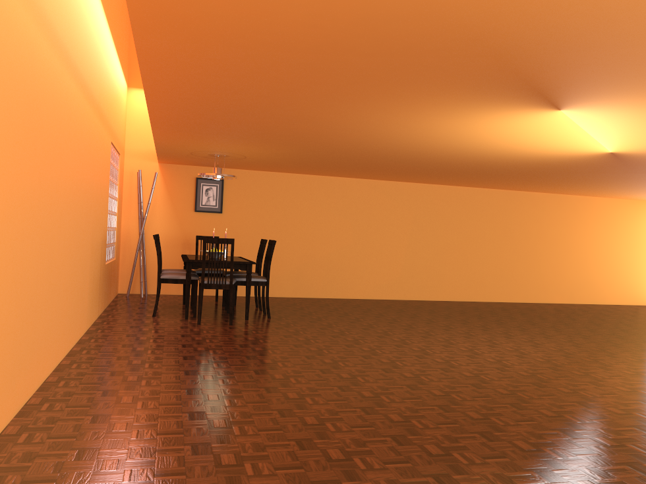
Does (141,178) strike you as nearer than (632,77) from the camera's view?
No

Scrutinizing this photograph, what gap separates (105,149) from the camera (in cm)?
546

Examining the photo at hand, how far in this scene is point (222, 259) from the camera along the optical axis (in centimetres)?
591

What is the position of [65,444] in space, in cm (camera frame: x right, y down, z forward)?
(-100, 78, 226)

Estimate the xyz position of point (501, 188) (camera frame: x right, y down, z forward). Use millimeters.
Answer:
(2672, -797, 8729)

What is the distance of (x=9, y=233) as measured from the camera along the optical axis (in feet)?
7.70

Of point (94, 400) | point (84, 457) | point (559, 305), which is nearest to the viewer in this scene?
point (84, 457)

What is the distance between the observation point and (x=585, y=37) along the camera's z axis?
2.38 m

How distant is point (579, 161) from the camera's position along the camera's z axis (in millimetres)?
5692

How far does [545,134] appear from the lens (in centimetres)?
443

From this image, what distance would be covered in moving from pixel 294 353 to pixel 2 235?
239 centimetres

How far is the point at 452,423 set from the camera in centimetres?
276

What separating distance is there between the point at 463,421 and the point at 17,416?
2.03 metres

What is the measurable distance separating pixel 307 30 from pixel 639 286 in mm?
8965

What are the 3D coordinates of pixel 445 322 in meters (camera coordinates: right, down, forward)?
(1.31, 0.87, 6.26)

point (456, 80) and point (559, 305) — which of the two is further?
point (559, 305)

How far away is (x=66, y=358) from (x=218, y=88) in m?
1.95

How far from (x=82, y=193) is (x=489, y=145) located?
3.31 m

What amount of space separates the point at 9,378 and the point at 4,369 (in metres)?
0.11

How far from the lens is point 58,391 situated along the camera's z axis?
2.97 metres

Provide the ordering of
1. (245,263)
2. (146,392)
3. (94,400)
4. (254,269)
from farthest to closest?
(254,269), (245,263), (146,392), (94,400)

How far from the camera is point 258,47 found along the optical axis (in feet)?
8.89
